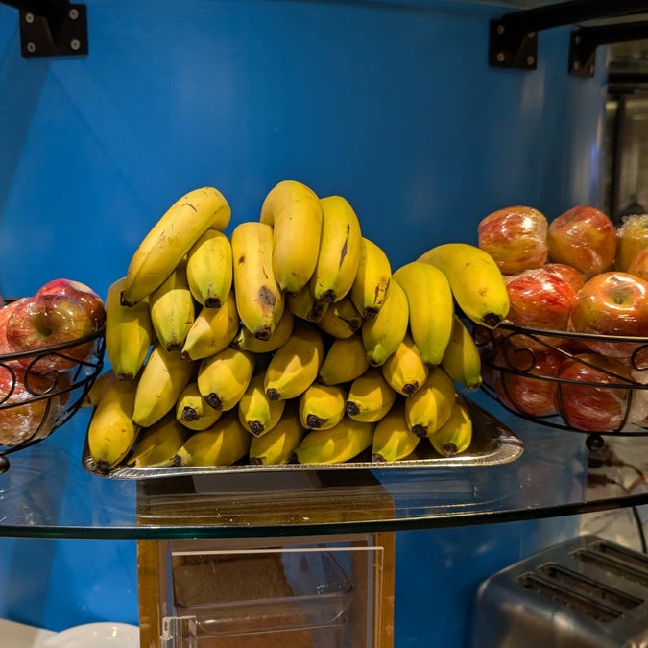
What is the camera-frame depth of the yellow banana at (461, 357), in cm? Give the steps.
Opposite edges: (457, 315), (462, 385)
Actual size across the view ≈ 6.4 cm
Apparent size = sqrt((462 - 457)^2 + (385 - 315)^2) = 70 px
Focal length ≈ 780 px
Distance from the camera = focal length * actual size / apparent size = 780 * 6.4 / 70 = 71.3 cm
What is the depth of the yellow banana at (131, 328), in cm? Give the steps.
Opposite edges: (125, 277), (125, 379)
Actual size across the view ≈ 9.0 cm
Apparent size = 379 - 277 = 102 px
Distance from the camera = focal length * actual size / apparent size = 780 * 9.0 / 102 = 68.8 cm
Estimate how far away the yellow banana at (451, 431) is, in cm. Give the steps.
Opposite edges: (466, 405), (435, 451)
Actual size across the view ≈ 5.0 cm
Apparent size = sqrt((466 - 435)^2 + (451 - 405)^2) = 55 px
Distance from the camera = focal length * actual size / apparent size = 780 * 5.0 / 55 = 70.9 cm
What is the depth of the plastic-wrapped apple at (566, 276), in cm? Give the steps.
Opposite edges: (548, 263), (581, 288)
Actual size across the view ≈ 4.3 cm
Apparent size = sqrt((581 - 548)^2 + (288 - 263)^2) = 41 px
Distance from the camera = focal length * actual size / apparent size = 780 * 4.3 / 41 = 81.8 cm
